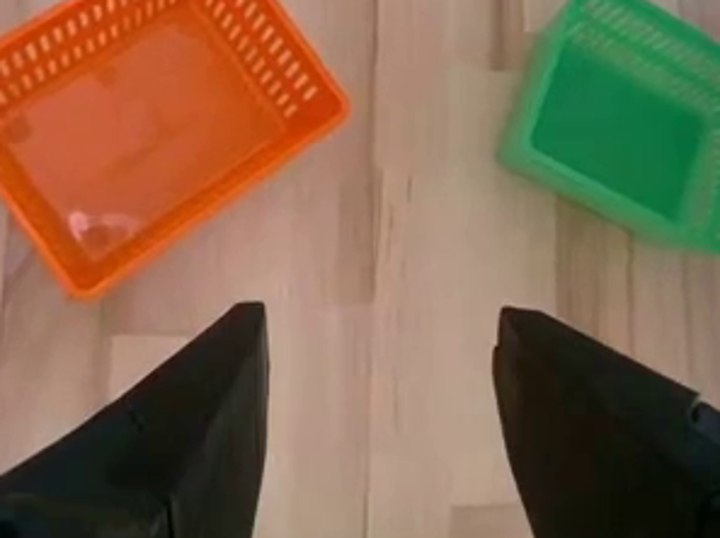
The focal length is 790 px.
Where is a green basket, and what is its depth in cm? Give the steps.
Location: (648, 129)
Opposite edges: (613, 220), (704, 37)
Size in pixels = sqrt((704 - 613)**2 + (220 - 37)**2) = 204 px
Actual size ~ 11.7 cm
Distance = focal length * actual size / size in pixels = 790 * 11.7 / 204 = 45.3 cm
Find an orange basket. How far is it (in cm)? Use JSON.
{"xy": [146, 98], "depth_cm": 39.8}
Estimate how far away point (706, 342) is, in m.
0.472
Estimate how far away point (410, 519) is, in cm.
40.5
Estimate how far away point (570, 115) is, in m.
0.466
